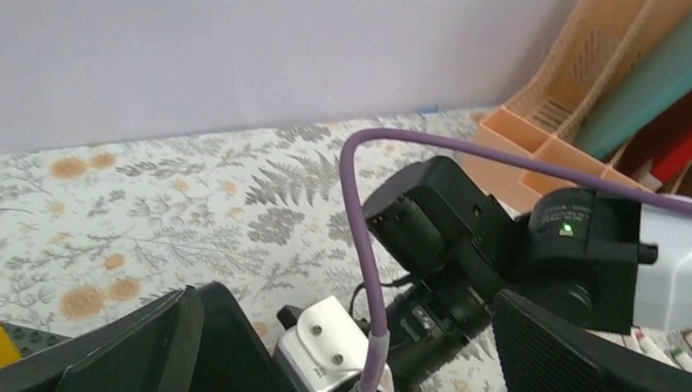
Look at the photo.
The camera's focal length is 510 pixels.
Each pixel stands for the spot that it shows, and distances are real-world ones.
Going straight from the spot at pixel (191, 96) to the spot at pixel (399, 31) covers 0.29 m.
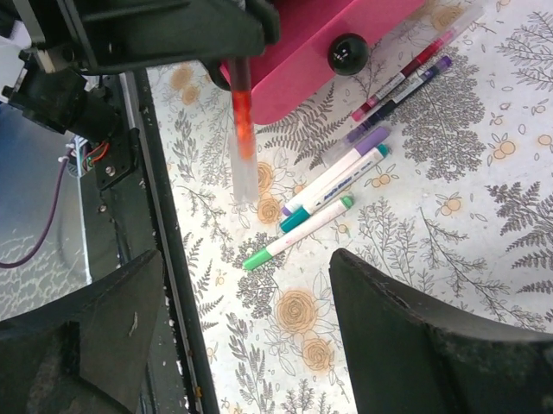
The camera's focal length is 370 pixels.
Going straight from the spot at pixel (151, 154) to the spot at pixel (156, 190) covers 0.06 m.
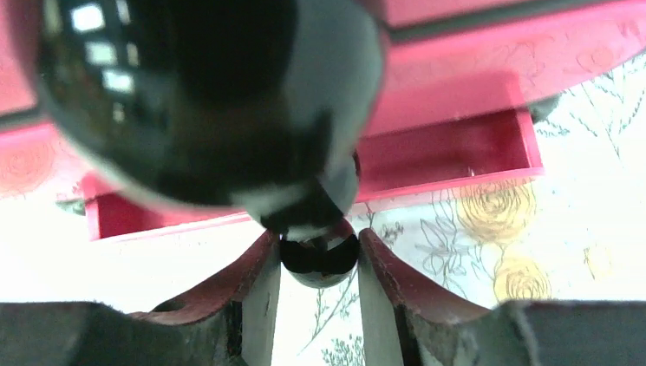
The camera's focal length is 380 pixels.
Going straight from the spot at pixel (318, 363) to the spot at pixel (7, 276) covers 0.16 m.
